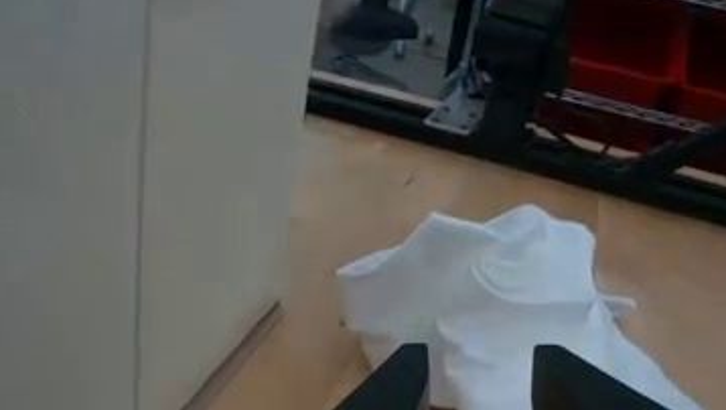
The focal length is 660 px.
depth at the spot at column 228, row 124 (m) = 0.265
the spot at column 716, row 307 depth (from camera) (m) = 0.476
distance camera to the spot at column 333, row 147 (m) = 0.665
